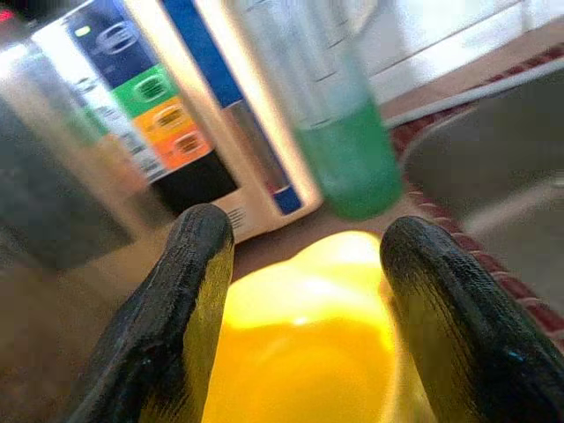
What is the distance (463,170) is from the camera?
35.2cm

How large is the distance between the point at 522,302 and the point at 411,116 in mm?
229

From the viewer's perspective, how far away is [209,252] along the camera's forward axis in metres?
0.077

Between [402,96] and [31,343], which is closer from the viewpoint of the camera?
[31,343]

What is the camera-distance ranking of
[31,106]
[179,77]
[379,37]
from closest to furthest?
[31,106], [179,77], [379,37]

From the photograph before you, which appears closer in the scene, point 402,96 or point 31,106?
point 31,106

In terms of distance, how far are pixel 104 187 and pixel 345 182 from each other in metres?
0.153

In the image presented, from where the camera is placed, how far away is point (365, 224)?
25.8 centimetres

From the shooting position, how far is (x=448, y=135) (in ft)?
1.106

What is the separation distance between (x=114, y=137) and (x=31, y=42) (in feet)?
0.197

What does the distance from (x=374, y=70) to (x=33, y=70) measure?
323 mm

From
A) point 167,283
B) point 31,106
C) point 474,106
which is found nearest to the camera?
point 167,283

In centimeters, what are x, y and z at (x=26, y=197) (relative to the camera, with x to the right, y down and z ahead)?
(-13.4, -0.7, 18.2)

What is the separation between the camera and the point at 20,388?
0.169 m

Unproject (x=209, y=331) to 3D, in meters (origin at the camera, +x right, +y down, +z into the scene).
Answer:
(-0.016, 0.025, 0.074)

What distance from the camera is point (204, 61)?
0.201 metres

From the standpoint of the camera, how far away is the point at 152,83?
20.3 cm

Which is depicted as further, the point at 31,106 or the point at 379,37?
the point at 379,37

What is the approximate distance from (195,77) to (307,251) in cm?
12.2

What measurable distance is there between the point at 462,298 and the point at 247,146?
0.598 feet

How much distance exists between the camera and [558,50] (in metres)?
0.338

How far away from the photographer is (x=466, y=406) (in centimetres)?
6.4

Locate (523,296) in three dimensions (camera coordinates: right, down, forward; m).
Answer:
(0.117, 0.041, 0.171)
